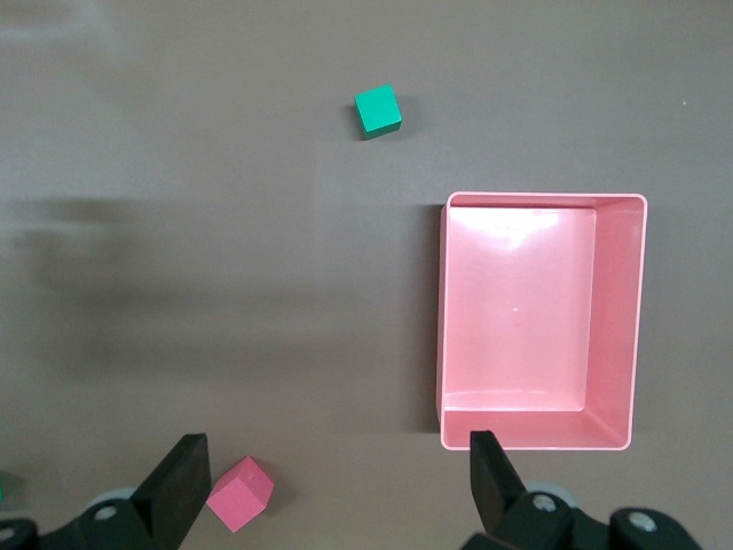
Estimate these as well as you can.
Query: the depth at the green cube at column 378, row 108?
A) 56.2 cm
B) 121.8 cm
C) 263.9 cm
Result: A
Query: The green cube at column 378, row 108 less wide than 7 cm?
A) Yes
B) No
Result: A
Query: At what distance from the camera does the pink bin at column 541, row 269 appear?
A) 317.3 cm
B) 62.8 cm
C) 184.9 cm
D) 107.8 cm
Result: B
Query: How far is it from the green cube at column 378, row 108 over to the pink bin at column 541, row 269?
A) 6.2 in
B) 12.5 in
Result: B
